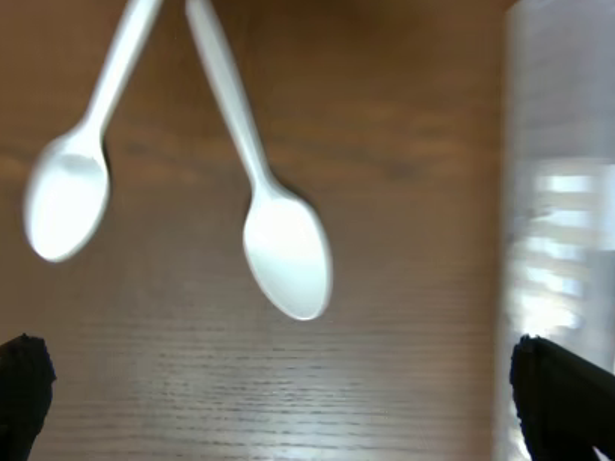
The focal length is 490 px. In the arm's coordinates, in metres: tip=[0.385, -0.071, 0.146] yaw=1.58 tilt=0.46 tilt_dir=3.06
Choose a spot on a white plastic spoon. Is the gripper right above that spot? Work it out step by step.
White plastic spoon: pixel (284, 237)
Going straight down, the gripper lands at: (260, 257)
Error right in the picture: about 0.012 m
Error up in the picture: about 0.011 m
Picture right, in the arm's axes = (cos(yaw), sin(yaw)) = (cos(1.58), sin(1.58)) = (-0.009, 1.000)
Picture up, in the arm's axes = (-sin(yaw), cos(yaw)) = (-1.000, -0.009)
Move = error right * picture right + error up * picture up = 0.012 * (-0.009, 1.000) + 0.011 * (-1.000, -0.009) = (-0.011, 0.012) m
Goal = tip + move = (0.385, -0.071) + (-0.011, 0.012) = (0.374, -0.059) m
Distance to move = sqrt((-0.011)^2 + 0.012^2) = 0.016 m
Lined up (within 0.02 m)? 0.016 < 0.02, so yes
